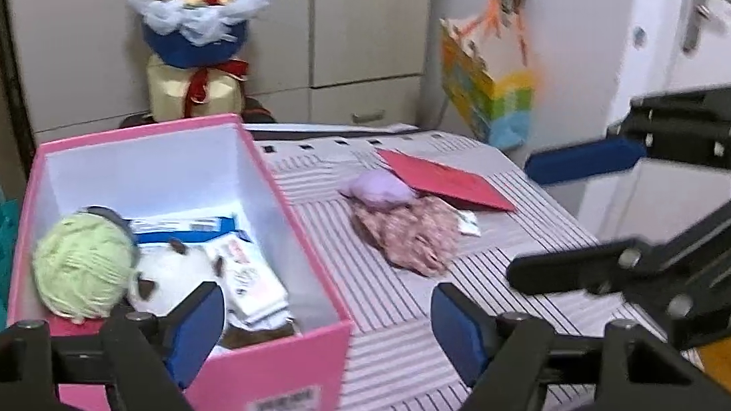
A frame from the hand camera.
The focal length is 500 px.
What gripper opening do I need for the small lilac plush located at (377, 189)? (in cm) About 6.2cm.
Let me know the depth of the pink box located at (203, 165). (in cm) About 50.3cm.
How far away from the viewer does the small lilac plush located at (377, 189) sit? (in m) About 0.492m.
